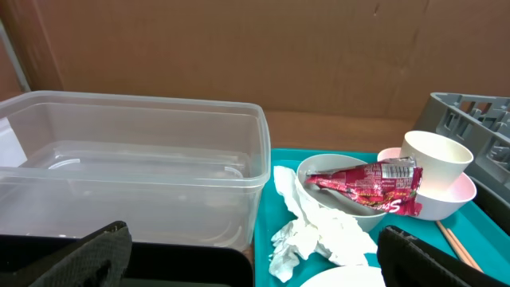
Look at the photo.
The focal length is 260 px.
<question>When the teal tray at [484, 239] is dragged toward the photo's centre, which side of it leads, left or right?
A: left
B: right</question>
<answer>A: left</answer>
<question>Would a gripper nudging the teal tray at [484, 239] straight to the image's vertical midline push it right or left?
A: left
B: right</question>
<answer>A: left</answer>
